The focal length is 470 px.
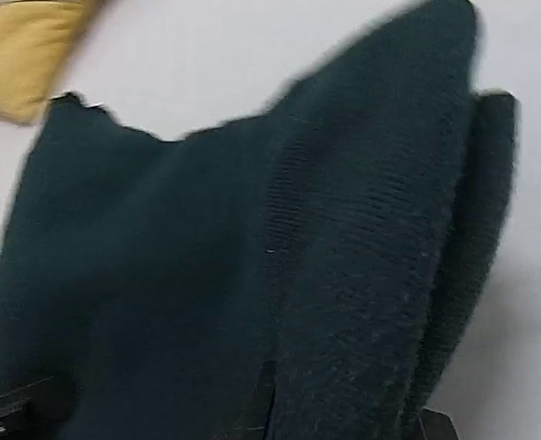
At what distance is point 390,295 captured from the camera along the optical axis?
0.086m

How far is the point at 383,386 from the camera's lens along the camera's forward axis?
8.1 cm

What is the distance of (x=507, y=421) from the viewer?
15.7 centimetres

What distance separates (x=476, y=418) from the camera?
6.47 inches

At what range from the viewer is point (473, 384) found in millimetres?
172

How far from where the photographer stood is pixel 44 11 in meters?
0.493
